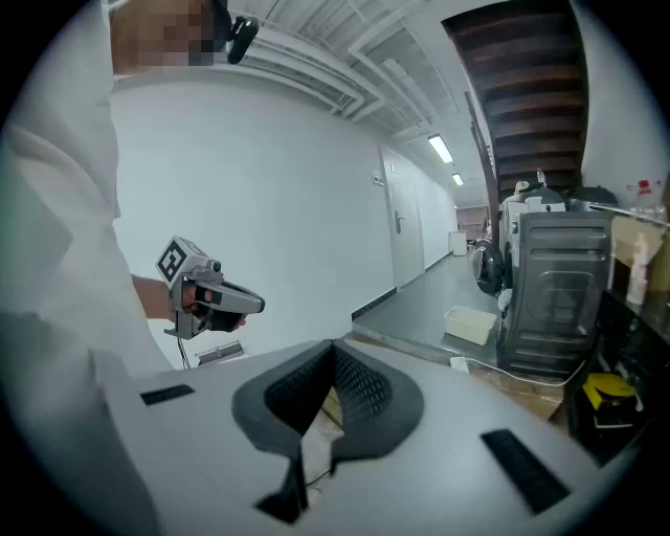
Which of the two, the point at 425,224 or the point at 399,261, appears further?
the point at 425,224

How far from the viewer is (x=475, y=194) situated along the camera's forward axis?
3.883 metres

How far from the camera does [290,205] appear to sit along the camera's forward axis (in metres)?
1.116

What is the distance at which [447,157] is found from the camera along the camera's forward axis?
245.4 centimetres

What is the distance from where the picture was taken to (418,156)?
9.341ft

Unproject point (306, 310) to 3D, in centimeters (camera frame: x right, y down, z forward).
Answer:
(-23.5, 35.9, 122.5)

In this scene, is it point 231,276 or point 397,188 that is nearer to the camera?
point 231,276

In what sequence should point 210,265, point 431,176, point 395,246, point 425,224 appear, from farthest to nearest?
point 431,176 > point 425,224 > point 395,246 > point 210,265

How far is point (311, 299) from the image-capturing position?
1253mm

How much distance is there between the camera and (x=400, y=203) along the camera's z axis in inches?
85.91

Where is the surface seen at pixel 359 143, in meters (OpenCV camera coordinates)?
(0.284, -1.443, 1.599)

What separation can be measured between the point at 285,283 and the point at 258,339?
1.467ft

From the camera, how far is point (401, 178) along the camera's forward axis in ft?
7.331

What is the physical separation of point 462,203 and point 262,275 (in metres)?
6.202

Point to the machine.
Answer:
[555, 293]

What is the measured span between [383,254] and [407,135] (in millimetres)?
2066

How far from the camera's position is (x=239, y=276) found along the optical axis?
35.81 inches

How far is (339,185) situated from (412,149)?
2.643 m
